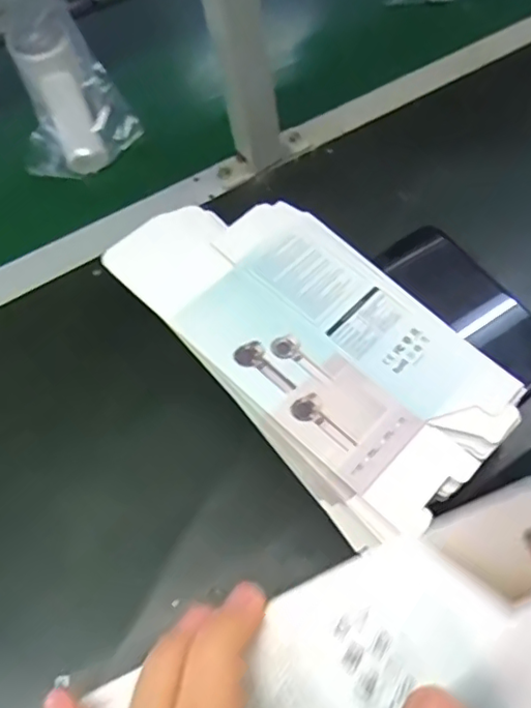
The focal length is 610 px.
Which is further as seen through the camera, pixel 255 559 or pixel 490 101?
pixel 490 101

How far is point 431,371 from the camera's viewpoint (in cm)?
36.6

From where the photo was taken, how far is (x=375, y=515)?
0.328m

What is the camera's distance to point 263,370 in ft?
1.223

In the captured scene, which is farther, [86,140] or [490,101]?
[490,101]

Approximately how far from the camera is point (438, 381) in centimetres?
36.2

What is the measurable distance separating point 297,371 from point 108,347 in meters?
0.172

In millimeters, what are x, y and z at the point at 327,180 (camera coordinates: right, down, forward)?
(55, -155, 537)

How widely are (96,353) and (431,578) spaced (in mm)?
353

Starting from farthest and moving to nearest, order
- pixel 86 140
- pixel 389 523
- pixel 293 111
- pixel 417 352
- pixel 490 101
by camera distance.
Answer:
pixel 293 111 > pixel 490 101 > pixel 86 140 > pixel 417 352 > pixel 389 523

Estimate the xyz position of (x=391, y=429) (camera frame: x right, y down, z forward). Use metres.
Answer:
(0.073, 0.043, 0.350)

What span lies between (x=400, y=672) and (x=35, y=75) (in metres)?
0.573

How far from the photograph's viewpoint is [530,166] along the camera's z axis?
2.180 feet

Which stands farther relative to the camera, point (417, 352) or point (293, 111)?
point (293, 111)

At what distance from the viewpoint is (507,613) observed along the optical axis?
167 millimetres

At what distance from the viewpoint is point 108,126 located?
54.9 cm

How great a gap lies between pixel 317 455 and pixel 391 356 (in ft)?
0.256

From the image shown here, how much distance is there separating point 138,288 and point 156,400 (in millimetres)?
101

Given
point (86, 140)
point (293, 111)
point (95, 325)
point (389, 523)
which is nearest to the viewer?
point (389, 523)

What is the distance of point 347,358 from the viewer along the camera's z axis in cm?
37.4

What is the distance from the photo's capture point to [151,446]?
0.471m

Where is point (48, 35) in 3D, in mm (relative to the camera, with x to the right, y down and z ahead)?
(-199, -292, 565)

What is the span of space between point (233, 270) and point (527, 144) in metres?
0.427
